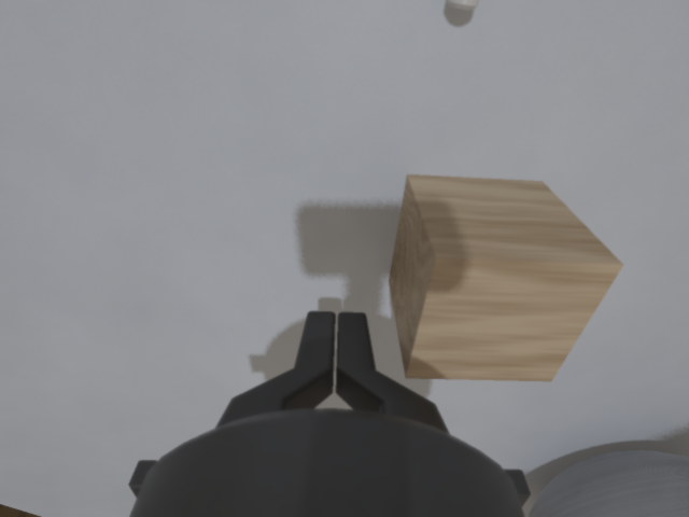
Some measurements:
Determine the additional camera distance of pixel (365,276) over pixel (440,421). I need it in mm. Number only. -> 60
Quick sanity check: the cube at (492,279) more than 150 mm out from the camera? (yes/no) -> no
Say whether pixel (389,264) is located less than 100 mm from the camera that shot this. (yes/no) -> no
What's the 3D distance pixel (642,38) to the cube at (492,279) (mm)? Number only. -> 79
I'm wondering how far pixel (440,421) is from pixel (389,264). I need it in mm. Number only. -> 68
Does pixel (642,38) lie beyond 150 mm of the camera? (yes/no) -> no
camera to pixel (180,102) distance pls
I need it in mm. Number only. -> 113
